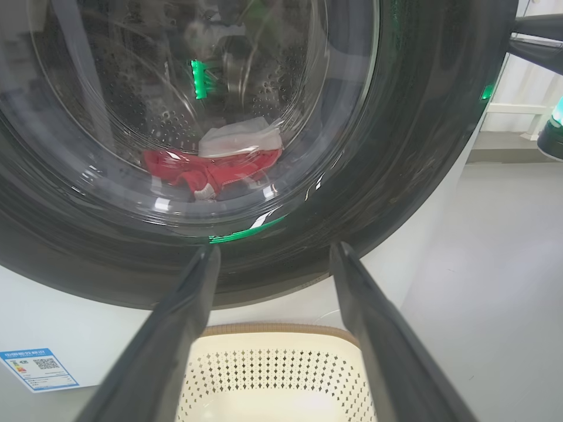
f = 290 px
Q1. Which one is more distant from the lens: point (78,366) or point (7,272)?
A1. point (78,366)

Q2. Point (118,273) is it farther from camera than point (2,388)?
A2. no

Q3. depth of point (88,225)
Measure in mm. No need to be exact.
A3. about 250 millimeters

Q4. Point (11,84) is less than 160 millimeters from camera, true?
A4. no

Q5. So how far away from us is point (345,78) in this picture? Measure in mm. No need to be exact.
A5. about 265 millimeters

